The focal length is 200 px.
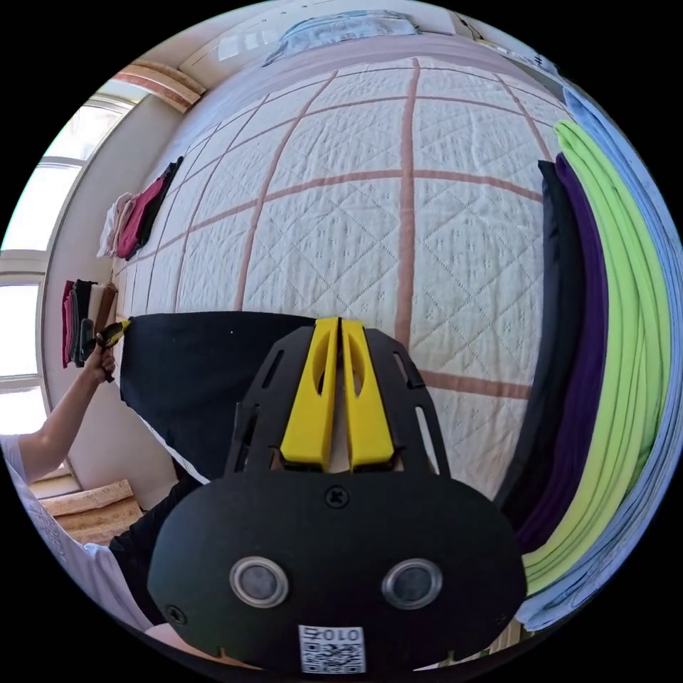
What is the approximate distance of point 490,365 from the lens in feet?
0.410

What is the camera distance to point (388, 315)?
0.150 m

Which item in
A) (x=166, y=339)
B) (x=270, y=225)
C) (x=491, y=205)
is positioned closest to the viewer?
(x=491, y=205)

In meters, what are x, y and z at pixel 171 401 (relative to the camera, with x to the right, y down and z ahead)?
(-0.289, 0.089, 0.257)

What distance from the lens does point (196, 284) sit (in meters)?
0.229

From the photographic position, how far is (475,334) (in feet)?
0.421

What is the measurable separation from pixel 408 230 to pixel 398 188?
4.6 cm

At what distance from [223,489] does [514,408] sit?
0.187m

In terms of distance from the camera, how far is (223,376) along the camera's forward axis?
19.9 cm

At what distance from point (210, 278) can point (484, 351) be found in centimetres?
30.8

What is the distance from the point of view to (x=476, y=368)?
129mm

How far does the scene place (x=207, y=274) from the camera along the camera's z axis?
22.0 cm

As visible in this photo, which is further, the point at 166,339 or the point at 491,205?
the point at 166,339

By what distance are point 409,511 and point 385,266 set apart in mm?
155

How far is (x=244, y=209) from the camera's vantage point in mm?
198

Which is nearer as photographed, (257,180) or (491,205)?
(491,205)

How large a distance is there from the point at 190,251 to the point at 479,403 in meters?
0.415

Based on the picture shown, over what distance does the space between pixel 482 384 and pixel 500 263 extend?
9.6 centimetres

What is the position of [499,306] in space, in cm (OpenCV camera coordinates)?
(12.0, -3.2, 12.0)

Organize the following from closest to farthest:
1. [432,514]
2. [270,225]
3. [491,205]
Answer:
[432,514], [491,205], [270,225]

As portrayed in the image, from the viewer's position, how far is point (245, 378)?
0.611 ft

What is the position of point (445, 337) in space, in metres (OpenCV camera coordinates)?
(0.077, -0.009, 0.136)

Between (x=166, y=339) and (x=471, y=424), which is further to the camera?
(x=166, y=339)
